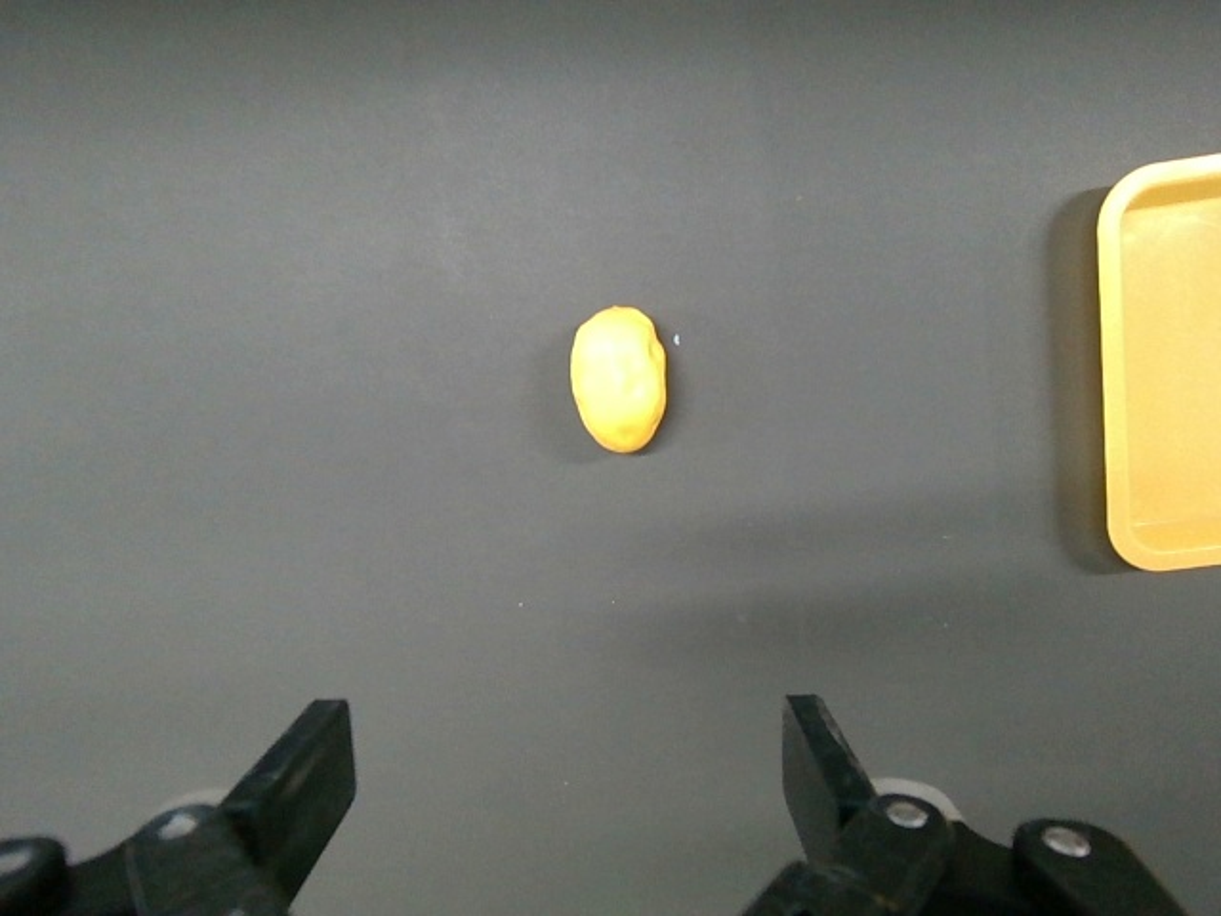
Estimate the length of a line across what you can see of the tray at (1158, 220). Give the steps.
Actual size: about 26.3 cm
Edges: (1159, 163), (1159, 569)
Size in the image = 569 - 163 = 406 px
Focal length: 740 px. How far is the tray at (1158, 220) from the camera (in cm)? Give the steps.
Depth = focal length * actual size / size in the image = 740 * 26.3 / 406 = 47.9 cm
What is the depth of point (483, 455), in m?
0.53
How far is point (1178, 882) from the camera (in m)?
0.56
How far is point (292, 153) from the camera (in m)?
0.49
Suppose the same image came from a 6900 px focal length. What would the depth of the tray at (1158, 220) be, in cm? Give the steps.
Depth = focal length * actual size / size in the image = 6900 * 26.3 / 406 = 447.0 cm
